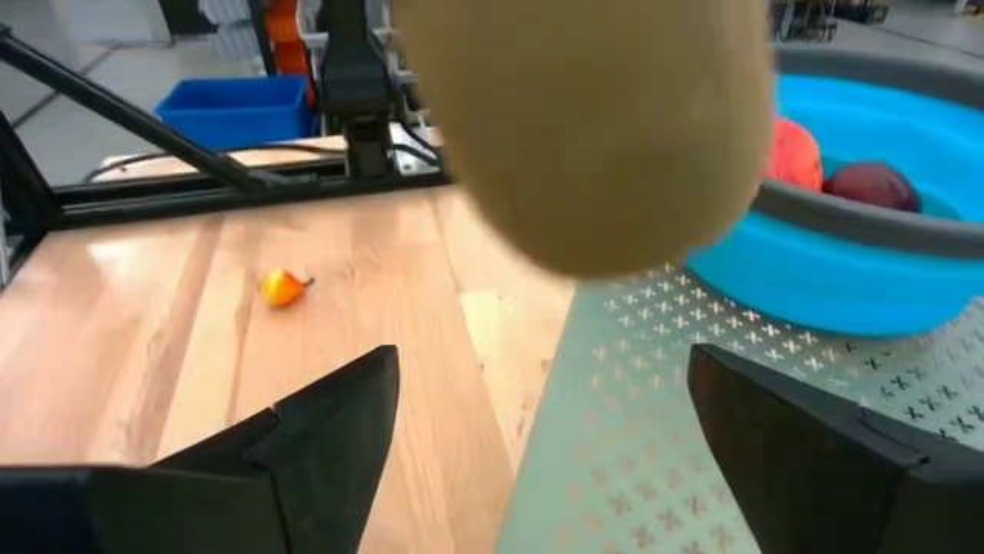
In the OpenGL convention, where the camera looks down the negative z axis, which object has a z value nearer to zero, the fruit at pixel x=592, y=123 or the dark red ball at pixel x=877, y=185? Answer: the fruit
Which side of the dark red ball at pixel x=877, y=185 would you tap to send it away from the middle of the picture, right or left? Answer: left
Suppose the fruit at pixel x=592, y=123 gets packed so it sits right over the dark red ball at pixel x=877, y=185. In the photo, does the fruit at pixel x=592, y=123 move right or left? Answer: right
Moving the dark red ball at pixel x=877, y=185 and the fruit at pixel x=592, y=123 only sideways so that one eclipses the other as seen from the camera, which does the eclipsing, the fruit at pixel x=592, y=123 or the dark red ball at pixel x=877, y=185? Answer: the fruit
